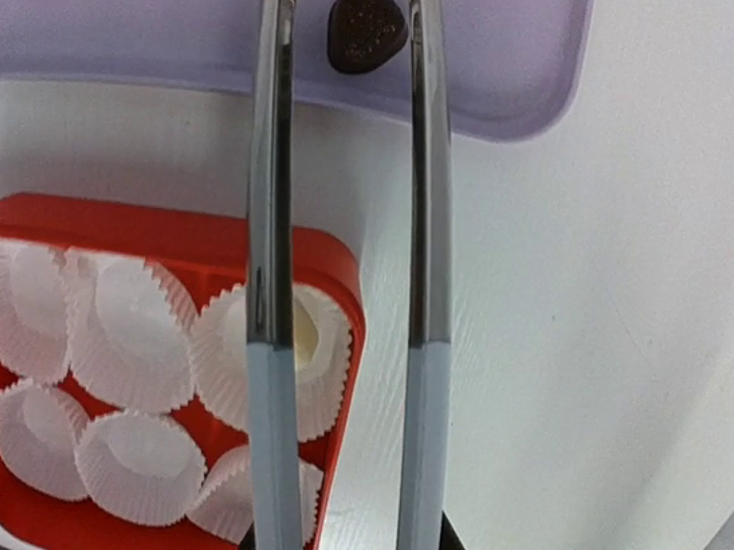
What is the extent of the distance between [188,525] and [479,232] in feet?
0.739

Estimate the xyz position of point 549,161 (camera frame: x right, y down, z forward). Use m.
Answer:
(0.080, -0.050, 0.188)

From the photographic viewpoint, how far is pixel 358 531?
25.6 centimetres

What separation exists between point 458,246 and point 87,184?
16.7 cm

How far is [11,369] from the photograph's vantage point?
176 millimetres

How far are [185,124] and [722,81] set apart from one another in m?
0.263

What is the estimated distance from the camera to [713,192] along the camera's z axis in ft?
0.648

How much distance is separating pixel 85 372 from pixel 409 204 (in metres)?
0.164

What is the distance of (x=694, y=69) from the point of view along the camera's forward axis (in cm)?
17.5

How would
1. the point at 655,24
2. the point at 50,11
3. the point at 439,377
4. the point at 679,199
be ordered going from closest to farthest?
the point at 439,377, the point at 50,11, the point at 655,24, the point at 679,199

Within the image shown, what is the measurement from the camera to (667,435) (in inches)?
9.91

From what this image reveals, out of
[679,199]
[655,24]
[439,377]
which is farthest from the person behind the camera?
[679,199]

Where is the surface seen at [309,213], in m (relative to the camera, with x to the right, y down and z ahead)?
(-0.024, -0.025, 0.190)

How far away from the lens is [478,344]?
0.215 m

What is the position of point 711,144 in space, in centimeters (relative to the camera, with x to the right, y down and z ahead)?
(18.0, -6.9, 18.8)

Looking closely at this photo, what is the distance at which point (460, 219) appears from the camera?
19.5 cm

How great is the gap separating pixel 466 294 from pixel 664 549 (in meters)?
0.341

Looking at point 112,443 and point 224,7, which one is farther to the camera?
point 112,443

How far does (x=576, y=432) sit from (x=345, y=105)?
0.711 feet

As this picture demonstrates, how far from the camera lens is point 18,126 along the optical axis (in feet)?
0.536

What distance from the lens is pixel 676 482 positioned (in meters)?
0.271

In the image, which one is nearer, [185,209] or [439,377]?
[439,377]

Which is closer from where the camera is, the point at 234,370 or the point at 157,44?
the point at 157,44
